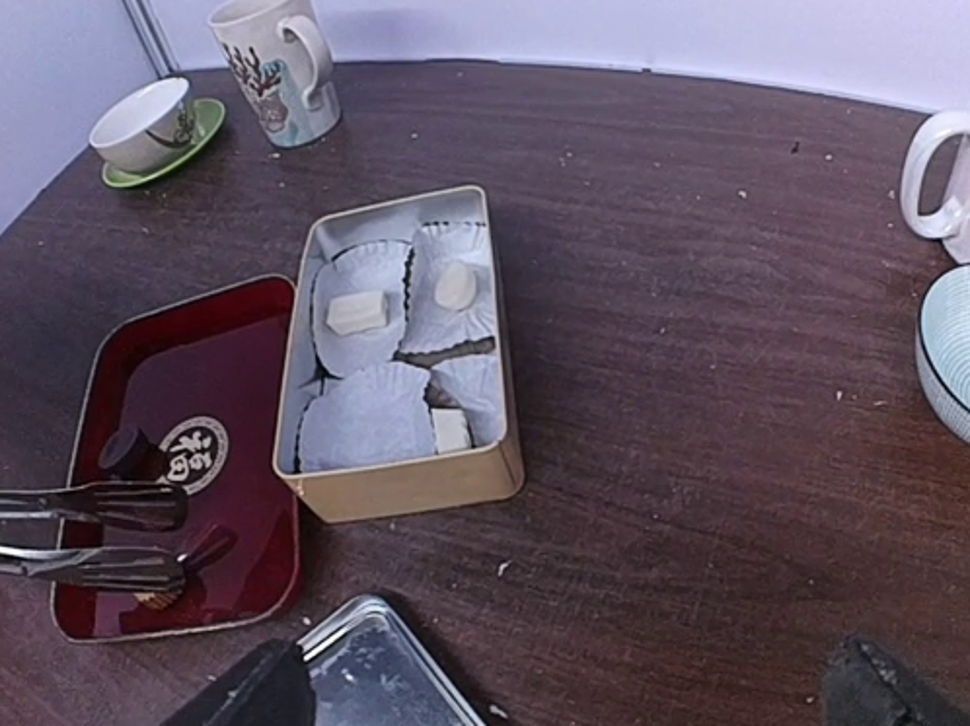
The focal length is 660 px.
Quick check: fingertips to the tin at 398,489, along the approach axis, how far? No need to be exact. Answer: About 18 cm.
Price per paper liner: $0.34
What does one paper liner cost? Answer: One paper liner costs $0.34.
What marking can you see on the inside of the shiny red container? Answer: It has a pale round emblem with a Chinese character in it.
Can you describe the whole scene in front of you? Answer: I see a dark brown table with an open rectangular tin near the middle, holding small white pieces in pale paper liners. A red lid or tray lies to its left, and a silver metal tray is at the bottom edge. Mugs and bowls sit toward the back and right side, with a pale wall or panel behind them.
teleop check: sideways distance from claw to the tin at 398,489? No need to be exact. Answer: 8 cm to the left.
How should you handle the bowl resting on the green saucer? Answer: I should grip it gently and keep it level, since it looks breakable and could slide off the saucer.
